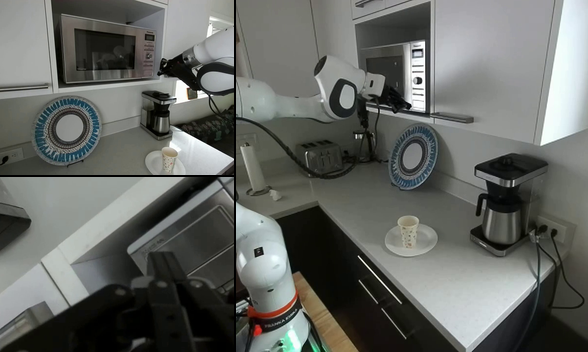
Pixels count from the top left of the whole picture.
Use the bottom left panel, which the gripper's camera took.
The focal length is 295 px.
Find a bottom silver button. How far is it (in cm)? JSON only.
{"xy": [207, 232], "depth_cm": 22.2}
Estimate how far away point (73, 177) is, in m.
0.623
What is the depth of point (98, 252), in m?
0.267
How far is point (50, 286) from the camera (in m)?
0.245
